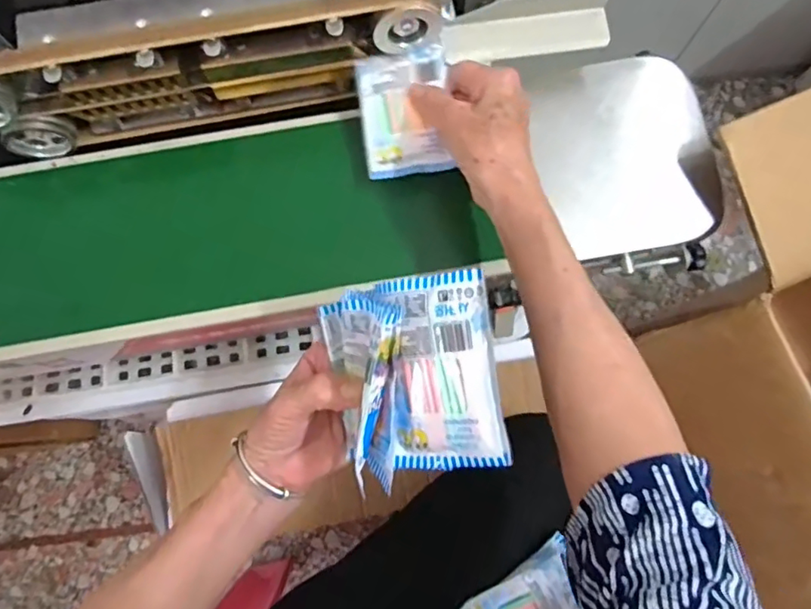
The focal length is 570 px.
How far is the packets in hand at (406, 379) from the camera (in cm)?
31.2
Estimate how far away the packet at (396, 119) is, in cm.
41.6
